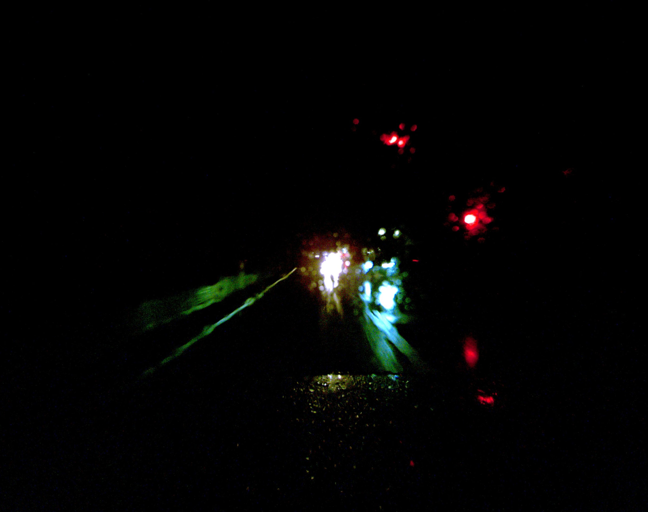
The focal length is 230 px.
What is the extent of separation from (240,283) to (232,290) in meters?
0.70

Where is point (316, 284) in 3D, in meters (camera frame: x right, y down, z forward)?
(-0.49, 1.41, 12.65)

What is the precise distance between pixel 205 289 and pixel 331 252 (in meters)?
42.1

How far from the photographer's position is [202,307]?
6079 mm

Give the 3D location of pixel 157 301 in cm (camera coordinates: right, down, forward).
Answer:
(-322, 82, 436)

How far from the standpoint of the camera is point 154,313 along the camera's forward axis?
14.1 ft

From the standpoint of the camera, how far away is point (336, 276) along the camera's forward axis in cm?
1654

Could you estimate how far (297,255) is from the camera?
60926mm

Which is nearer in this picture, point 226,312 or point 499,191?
point 226,312

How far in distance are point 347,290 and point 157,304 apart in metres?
7.41

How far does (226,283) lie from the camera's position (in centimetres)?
774

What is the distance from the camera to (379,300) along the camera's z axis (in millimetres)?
8115

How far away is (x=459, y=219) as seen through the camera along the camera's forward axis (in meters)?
34.5

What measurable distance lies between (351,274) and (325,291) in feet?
140

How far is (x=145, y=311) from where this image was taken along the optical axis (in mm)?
4085

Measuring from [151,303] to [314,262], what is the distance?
33198mm

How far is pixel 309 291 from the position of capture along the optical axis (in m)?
10.3

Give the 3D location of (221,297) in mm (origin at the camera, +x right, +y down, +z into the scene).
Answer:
(-3258, 1227, 7178)

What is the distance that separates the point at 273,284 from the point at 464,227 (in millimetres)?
9743
